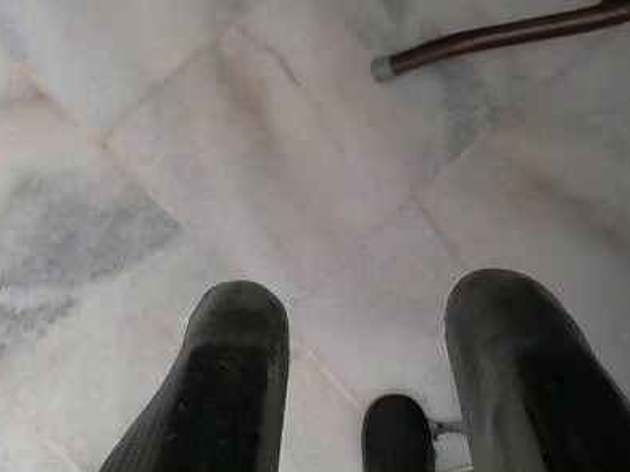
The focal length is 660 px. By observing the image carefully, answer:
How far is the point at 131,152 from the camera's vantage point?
2.296 feet

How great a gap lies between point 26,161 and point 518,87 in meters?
0.529

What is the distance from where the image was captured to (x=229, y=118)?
706mm

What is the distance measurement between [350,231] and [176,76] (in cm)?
25.1

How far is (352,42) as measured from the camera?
0.722 m

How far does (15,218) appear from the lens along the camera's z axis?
0.688m

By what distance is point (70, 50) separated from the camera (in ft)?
2.375

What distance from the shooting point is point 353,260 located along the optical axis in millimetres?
674

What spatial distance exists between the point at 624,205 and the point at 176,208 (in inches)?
18.47

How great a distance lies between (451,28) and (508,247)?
24.8 cm

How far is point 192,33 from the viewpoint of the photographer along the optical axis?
0.726 metres

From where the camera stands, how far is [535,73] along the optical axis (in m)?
0.714

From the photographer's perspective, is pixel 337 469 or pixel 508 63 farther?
pixel 508 63

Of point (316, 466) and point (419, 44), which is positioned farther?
point (419, 44)

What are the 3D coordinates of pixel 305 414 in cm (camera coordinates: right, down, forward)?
(-0.9, 17.9, 64.3)

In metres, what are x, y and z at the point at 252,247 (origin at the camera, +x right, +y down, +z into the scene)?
(-0.064, 0.012, 0.677)

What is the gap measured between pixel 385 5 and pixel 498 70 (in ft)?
0.464

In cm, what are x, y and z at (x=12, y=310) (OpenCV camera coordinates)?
(-31.0, 7.6, 67.0)

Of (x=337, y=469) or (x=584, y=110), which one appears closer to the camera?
(x=337, y=469)

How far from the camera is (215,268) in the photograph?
0.673m

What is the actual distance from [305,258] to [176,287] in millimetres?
135
